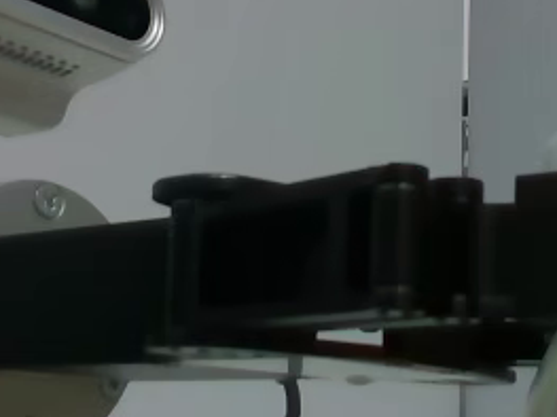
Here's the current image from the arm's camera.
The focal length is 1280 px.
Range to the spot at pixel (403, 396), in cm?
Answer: about 85.9 centimeters
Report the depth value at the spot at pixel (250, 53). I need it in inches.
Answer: about 31.7 inches
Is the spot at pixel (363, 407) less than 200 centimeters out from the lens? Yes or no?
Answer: yes
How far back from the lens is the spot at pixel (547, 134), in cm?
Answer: about 77.1 centimeters
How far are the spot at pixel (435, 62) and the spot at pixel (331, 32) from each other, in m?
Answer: about 0.076 meters
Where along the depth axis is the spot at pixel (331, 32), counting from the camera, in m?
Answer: about 0.821 meters
